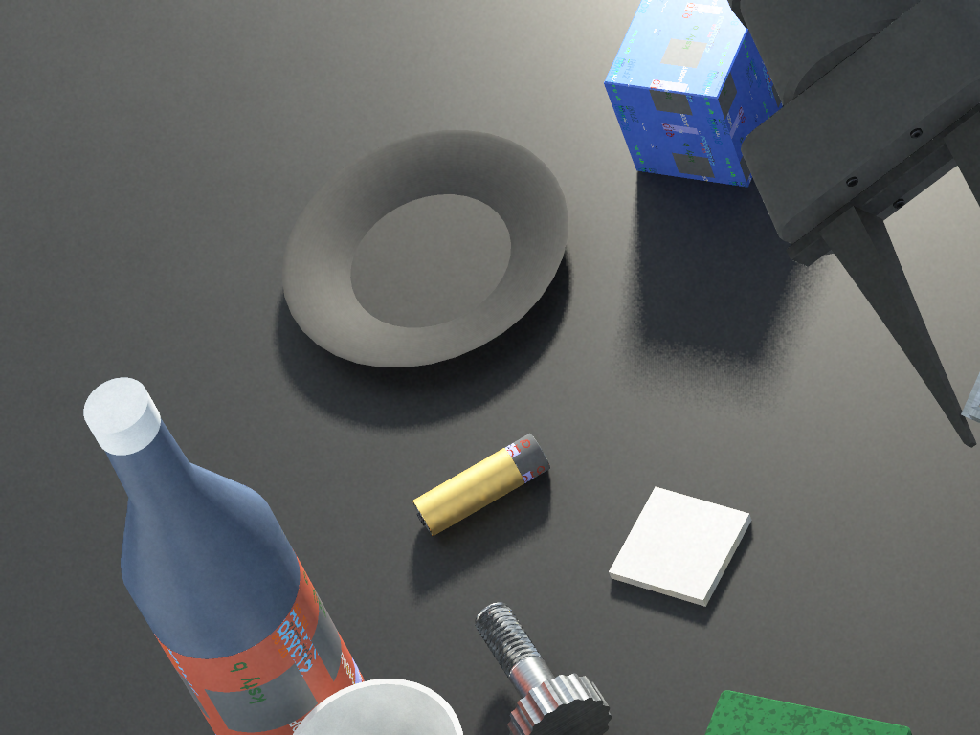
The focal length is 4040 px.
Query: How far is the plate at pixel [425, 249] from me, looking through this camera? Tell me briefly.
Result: The camera is 2.18 metres from the plate at pixel [425, 249].
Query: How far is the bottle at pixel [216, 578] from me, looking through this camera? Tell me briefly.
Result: The camera is 1.84 metres from the bottle at pixel [216, 578].
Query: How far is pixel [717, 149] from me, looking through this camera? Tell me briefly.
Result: The camera is 2.13 metres from pixel [717, 149].
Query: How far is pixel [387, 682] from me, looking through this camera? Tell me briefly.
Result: The camera is 1.90 metres from pixel [387, 682].
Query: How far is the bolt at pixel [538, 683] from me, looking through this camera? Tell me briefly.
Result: The camera is 1.96 metres from the bolt at pixel [538, 683].
